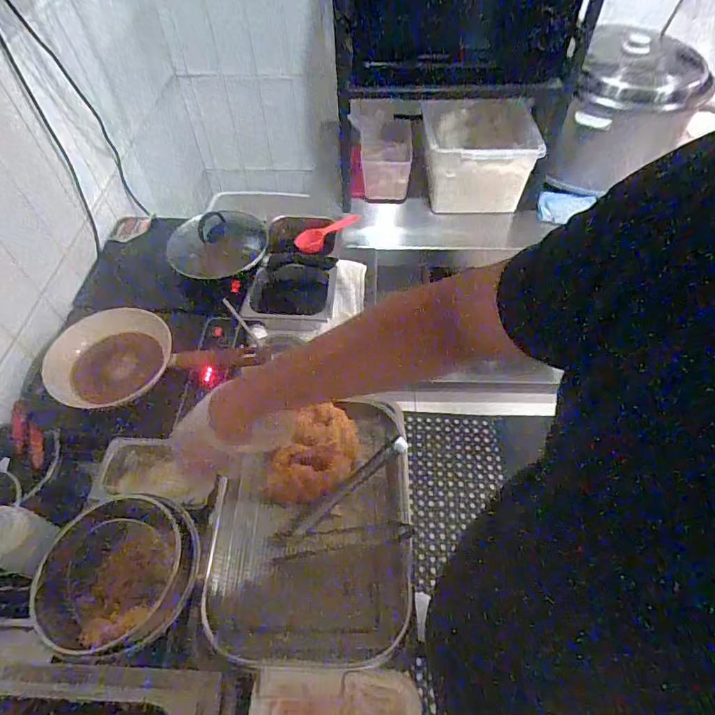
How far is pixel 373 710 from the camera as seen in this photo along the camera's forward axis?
1.815 ft

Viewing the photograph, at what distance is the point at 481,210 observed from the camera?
1.203m

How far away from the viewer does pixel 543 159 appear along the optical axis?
1.053m

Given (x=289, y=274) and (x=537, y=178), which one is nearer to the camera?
(x=289, y=274)

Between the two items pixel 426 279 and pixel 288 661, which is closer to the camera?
pixel 288 661

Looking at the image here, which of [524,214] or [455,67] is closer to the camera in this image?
[455,67]

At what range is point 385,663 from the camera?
22.82 inches

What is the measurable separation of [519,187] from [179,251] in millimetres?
818

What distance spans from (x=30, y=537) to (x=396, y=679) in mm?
489

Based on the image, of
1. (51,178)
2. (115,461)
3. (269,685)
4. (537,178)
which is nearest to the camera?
(269,685)

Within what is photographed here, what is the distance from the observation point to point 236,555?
2.226 feet

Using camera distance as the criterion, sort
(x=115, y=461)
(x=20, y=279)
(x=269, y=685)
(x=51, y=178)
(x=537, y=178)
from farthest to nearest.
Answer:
(x=537, y=178), (x=51, y=178), (x=20, y=279), (x=115, y=461), (x=269, y=685)

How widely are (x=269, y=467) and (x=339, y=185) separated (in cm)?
95.8

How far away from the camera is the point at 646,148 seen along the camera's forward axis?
3.652ft

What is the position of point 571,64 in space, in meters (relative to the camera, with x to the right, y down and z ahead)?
(0.435, -0.594, 0.929)

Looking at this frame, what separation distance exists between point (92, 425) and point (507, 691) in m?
0.682

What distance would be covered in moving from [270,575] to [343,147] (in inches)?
43.03

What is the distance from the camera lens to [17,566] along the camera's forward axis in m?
0.580

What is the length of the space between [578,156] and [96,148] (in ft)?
3.688

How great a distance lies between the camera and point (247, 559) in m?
0.676

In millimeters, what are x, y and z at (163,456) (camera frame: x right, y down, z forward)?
(-319, 163, 751)

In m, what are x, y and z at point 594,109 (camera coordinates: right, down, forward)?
(0.514, -0.539, 0.995)

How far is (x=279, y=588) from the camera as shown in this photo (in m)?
0.657
